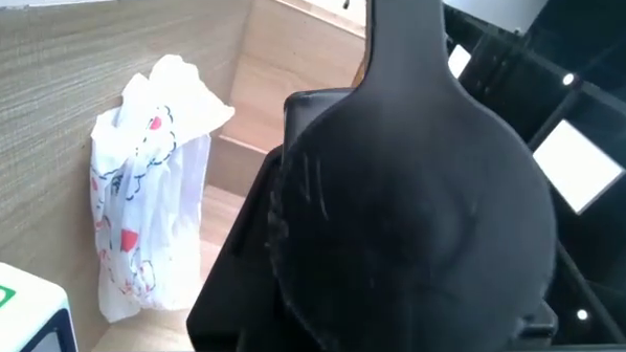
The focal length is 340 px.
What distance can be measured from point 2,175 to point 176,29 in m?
0.236

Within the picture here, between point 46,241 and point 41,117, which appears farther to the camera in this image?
point 46,241

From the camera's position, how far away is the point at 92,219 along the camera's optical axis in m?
0.355

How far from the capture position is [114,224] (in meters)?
0.330

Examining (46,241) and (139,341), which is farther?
(139,341)

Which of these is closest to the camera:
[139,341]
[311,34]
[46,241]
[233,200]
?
[46,241]

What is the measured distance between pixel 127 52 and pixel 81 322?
33.6 centimetres

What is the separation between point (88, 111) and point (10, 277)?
0.133 m

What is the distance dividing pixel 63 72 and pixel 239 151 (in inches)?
22.10

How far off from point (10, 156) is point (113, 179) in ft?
0.285

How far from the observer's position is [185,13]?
39.0 centimetres

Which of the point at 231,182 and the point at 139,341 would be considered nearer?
the point at 139,341

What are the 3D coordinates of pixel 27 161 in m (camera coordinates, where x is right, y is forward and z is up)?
(-0.198, 0.235, 0.010)

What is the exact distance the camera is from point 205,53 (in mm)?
501

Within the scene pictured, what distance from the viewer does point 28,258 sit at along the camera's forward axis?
27.3 centimetres

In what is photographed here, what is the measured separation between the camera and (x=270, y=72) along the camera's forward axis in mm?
728

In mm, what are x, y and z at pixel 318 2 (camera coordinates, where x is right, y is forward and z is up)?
(11, 646, 330)

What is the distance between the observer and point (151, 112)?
31.3cm

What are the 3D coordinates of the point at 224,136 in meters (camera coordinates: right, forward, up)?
(-0.206, 0.798, 0.092)

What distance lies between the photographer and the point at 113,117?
31.0 centimetres

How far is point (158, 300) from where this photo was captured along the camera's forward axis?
427 millimetres

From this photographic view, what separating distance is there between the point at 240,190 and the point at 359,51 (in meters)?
0.425

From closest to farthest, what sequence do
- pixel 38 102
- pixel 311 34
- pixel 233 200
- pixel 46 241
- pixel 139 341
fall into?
pixel 38 102 → pixel 46 241 → pixel 139 341 → pixel 311 34 → pixel 233 200
